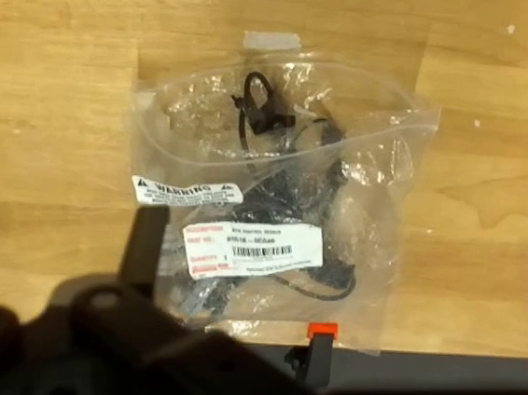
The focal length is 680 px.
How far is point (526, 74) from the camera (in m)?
0.501
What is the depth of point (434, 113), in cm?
51.6
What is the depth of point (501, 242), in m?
0.584
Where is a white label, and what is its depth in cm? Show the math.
Location: (253, 249)
Edge pixels: (185, 251), (322, 246)
Span in the image = sqrt((322 - 185)^2 + (251 - 246)^2) = 137 px
Real span ≈ 11.5 cm
Depth = focal length * real span / span in the image = 680 * 11.5 / 137 = 57.1 cm
